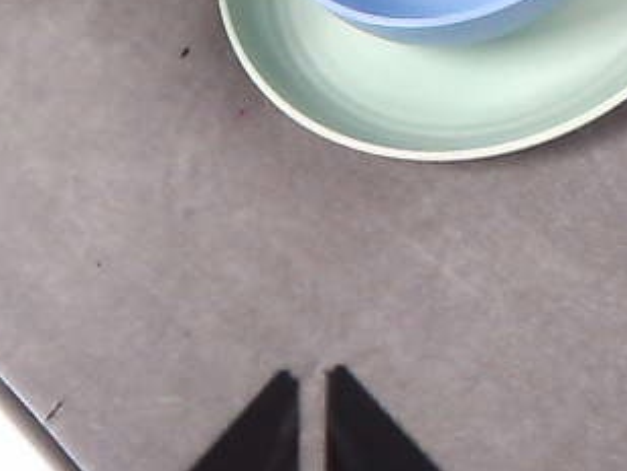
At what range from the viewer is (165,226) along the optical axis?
0.375 m

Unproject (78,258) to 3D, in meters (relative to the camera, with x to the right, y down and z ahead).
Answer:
(-0.099, 0.010, 0.385)

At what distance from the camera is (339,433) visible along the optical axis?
10.2 centimetres

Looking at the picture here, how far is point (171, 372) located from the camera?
1.167 feet

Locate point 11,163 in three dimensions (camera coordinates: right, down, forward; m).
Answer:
(-0.136, -0.033, 0.411)

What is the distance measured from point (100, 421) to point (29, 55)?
0.579 ft

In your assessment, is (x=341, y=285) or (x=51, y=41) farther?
(x=51, y=41)

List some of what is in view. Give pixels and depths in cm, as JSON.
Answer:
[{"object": "plate", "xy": [597, 41], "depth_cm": 32.8}]

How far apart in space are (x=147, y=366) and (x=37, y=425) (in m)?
0.053

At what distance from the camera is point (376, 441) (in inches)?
3.95

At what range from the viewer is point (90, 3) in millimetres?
422

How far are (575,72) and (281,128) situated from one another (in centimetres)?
11.7

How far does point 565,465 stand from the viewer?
0.982 feet

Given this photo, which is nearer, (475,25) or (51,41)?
(475,25)

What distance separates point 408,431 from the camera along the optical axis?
319mm

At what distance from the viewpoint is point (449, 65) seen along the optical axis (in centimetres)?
34.6

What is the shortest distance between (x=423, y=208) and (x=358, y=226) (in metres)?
0.026

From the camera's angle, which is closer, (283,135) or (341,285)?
(341,285)
